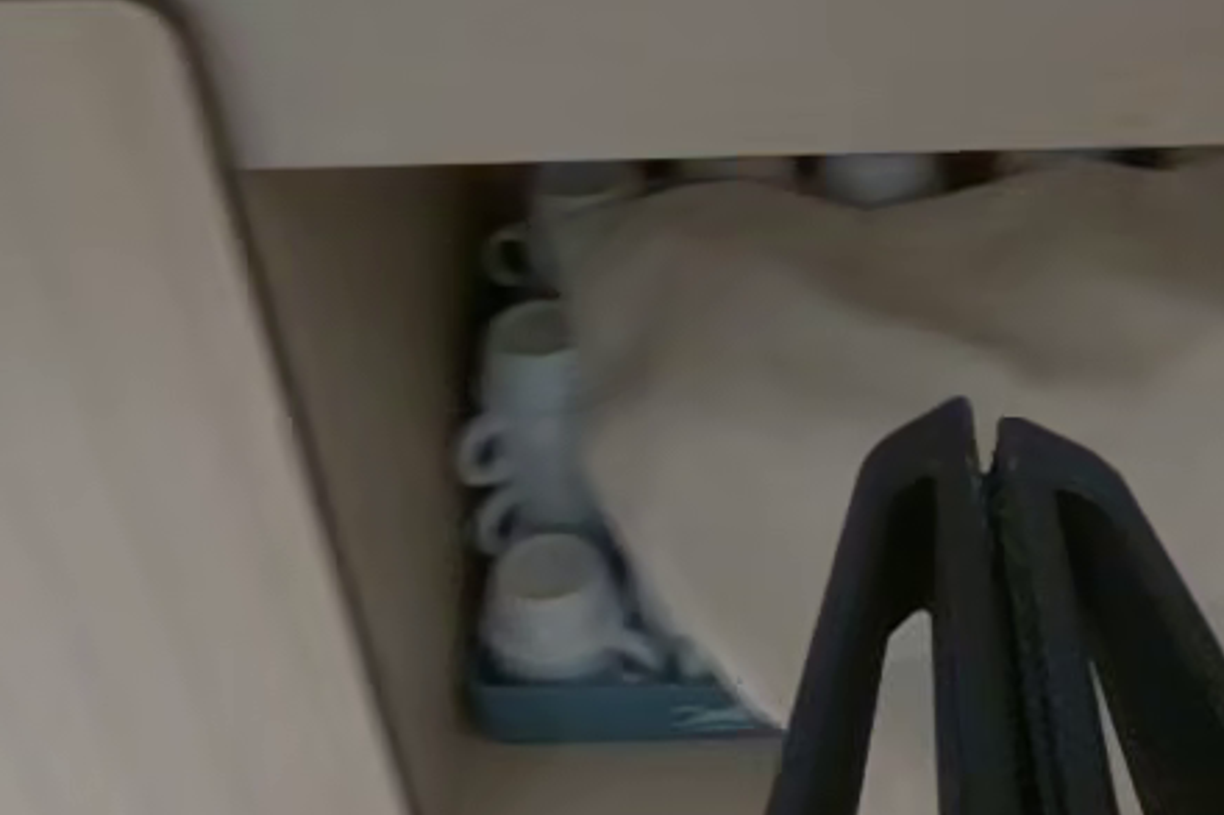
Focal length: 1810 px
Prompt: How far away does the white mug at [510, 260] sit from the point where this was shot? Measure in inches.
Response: ~37.4 inches

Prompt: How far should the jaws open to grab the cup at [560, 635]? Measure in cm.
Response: ~7.4 centimeters

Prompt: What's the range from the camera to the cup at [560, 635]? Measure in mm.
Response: ~897 millimeters

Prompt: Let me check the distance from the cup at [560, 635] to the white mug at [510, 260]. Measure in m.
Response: ~0.205 meters

